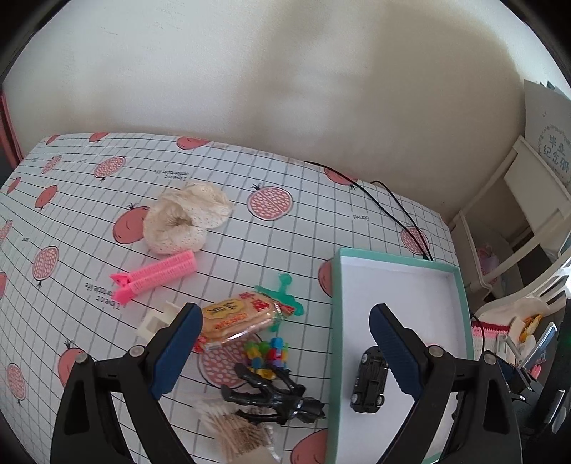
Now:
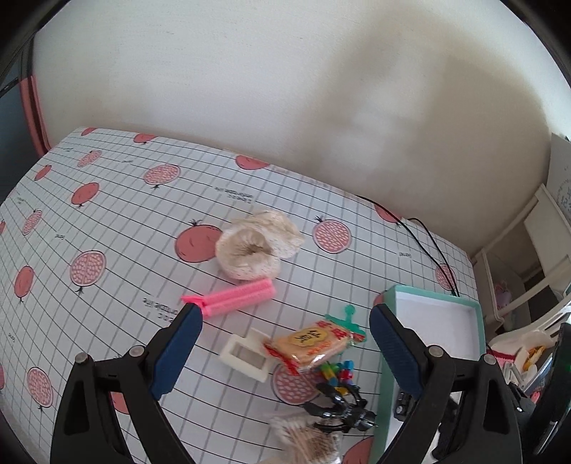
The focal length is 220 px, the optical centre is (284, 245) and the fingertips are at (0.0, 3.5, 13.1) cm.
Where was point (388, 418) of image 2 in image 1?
[338, 408]
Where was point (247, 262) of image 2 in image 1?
[168, 235]
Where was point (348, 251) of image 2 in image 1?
[288, 217]
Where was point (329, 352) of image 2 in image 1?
[244, 326]
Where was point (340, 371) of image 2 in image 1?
[268, 349]
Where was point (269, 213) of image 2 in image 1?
[198, 185]
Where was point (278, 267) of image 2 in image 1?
[202, 238]
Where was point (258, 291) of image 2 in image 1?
[179, 263]
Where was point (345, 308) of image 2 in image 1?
[280, 278]
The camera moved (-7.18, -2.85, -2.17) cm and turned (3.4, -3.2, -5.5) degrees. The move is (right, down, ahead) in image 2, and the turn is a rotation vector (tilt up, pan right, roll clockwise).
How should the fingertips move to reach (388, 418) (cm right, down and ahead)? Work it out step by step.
In image 1: (338, 408)
Lens distortion: too large to triangulate
Depth ≈ 16.3 cm
Right of the camera ≈ 11.4 cm
Down from the camera ≈ 19.0 cm
Offset = (right, down, depth) − fingertips = (11.4, 19.0, 16.3) − (0.0, 3.5, 13.1) = (11.4, 15.5, 3.2) cm
Would the fingertips close on that exact spot? no
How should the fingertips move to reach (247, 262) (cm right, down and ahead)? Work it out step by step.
In image 1: (168, 235)
Lens distortion: too large to triangulate
Depth ≈ 24.3 cm
Right of the camera = (x − centre x) × depth / focal length = (247 − 284) × 24.3 / 220 = -4.1 cm
Down from the camera = (y − centre y) × depth / focal length = (262 − 245) × 24.3 / 220 = 1.9 cm
Offset = (right, down, depth) − fingertips = (-4.1, 1.9, 24.3) − (0.0, 3.5, 13.1) = (-4.1, -1.6, 11.2) cm
Would the fingertips close on that exact spot? no
